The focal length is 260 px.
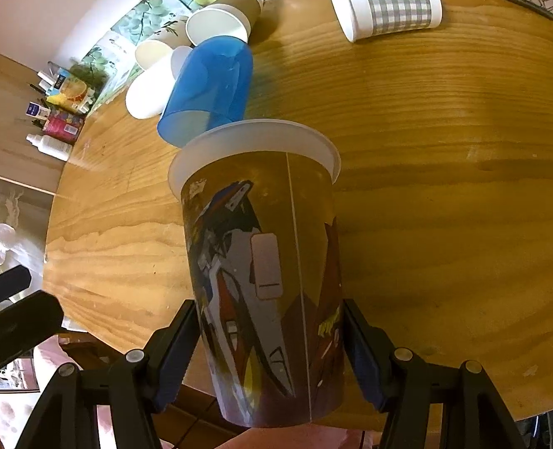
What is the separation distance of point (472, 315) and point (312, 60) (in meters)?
0.23

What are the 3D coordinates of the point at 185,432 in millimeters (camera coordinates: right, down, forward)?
(-404, 924, 810)

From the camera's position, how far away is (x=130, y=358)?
0.07 m

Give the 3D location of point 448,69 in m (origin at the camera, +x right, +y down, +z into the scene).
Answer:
(0.138, -0.127, 0.143)

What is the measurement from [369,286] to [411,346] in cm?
4.6

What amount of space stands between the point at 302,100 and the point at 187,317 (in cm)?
18.0

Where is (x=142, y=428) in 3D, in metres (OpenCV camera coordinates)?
(-0.032, 0.048, 0.040)

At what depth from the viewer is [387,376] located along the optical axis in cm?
6.5

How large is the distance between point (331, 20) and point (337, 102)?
12.5cm

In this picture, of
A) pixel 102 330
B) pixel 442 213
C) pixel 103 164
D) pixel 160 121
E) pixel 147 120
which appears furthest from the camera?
pixel 103 164

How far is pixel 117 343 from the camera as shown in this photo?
233 millimetres

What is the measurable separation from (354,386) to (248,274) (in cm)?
11.1

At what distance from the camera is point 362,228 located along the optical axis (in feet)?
0.50

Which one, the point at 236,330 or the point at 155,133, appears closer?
the point at 236,330

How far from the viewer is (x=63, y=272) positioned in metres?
0.35

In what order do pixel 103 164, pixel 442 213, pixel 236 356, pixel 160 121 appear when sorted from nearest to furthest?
pixel 236 356
pixel 442 213
pixel 160 121
pixel 103 164

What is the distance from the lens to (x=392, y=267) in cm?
13.9

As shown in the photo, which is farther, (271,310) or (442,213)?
(442,213)

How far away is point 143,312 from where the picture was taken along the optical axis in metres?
0.22

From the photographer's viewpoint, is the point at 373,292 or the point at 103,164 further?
the point at 103,164

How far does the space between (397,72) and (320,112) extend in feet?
0.25

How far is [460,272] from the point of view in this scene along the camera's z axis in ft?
0.39

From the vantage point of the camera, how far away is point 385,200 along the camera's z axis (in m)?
0.15
